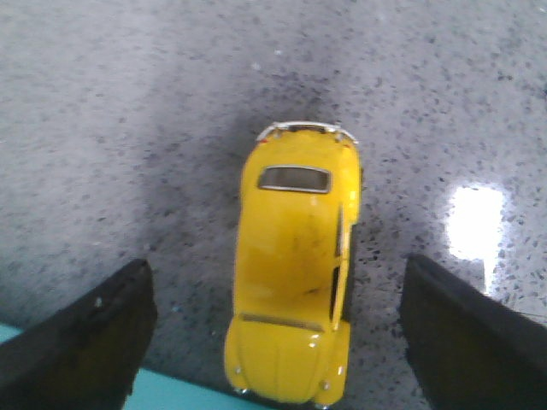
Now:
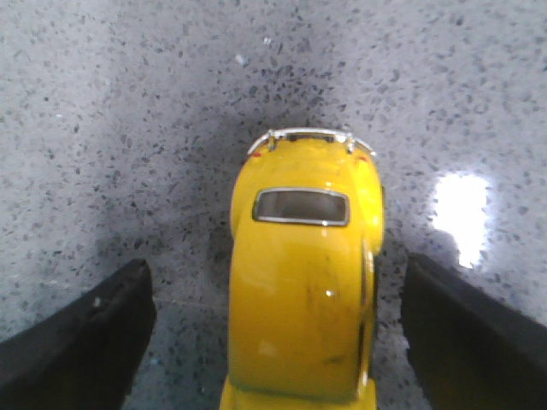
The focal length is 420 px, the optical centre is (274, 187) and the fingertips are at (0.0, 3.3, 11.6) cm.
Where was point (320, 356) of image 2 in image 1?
[303, 289]
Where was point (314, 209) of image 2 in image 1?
[304, 181]
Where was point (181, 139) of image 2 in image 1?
[205, 129]
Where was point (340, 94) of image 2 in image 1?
[334, 96]
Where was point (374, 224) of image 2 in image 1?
[351, 196]
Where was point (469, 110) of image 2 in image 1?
[436, 110]
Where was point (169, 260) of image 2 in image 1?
[191, 227]
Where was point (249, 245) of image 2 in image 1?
[253, 207]
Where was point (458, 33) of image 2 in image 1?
[430, 49]
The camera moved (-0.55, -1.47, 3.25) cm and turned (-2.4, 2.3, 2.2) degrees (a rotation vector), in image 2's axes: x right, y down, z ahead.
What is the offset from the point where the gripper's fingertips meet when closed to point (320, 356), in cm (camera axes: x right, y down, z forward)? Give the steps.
Match in image 1: (303, 289)
Lens distortion: small
Without the rotation = (303, 289) rotated by (2.4, -2.3, -2.2) degrees = (289, 270)
Shift in y = 270 - 356 = -86 px
Pixels from centre = 270 - 187 = 83 px
Depth = (focal length · move down - pixels from centre · move ahead) / shift = (420 · (-1.47) - 83 · 3.25) / (-86) = (-617.4 - 269.75) / (-86) = -887.15 / (-86) = 10.3 cm
Right of the camera = (x - centre x) · depth / focal length = (320 - 274) · 10.3 / 420 = 1.1 cm
Down from the camera = (y - centre y) · depth / focal length = (356 - 187) · 10.3 / 420 = 4.1 cm
From the fingertips = (right, down, depth) - fingertips = (1.1, 4.1, 10.3) - (0.0, 3.3, 11.6) = (1.1, 0.8, -1.3) cm
Between the fingers? yes
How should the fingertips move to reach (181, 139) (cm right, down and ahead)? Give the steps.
Match in image 1: (205, 129)
Lens distortion: small
Without the rotation = (205, 129) rotated by (2.4, -2.3, -2.2) degrees = (184, 114)
Shift in y = 114 - 139 = -25 px
Pixels from centre = 114 - 187 = -73 px
Depth = (focal length · move down - pixels from centre · move ahead) / shift = (420 · (-1.47) - (-73) · 3.25) / (-25) = (-617.4 - (-237.25)) / (-25) = -380.15 / (-25) = 15.2 cm
Right of the camera = (x - centre x) · depth / focal length = (181 - 274) · 15.2 / 420 = -3.4 cm
Down from the camera = (y - centre y) · depth / focal length = (139 - 187) · 15.2 / 420 = -1.7 cm
From the fingertips = (right, down, depth) - fingertips = (-3.4, -1.7, 15.2) - (0.0, 3.3, 11.6) = (-3.4, -5.0, 3.6) cm
Between the fingers? no
